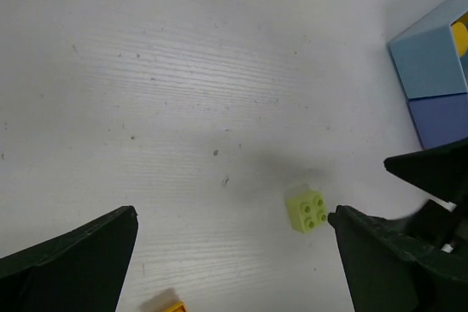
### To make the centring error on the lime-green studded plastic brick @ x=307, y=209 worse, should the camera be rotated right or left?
left

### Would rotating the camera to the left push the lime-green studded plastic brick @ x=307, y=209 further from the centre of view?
yes

